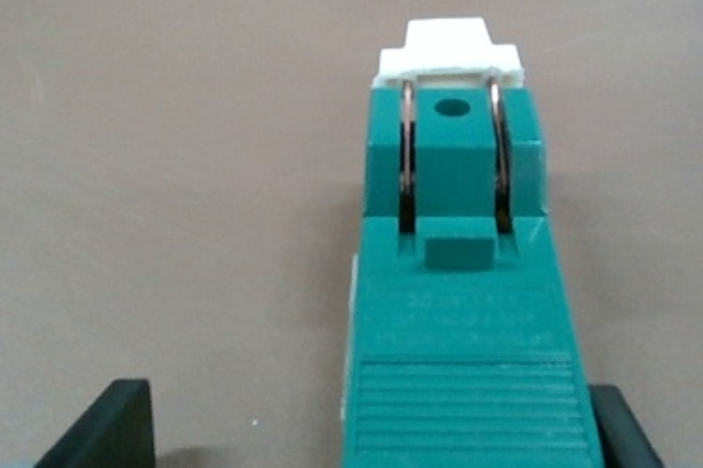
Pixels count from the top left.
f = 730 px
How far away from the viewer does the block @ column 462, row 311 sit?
approx. 14.2 cm
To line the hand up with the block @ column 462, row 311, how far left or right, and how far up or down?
2.1 cm to the right, 3.2 cm up
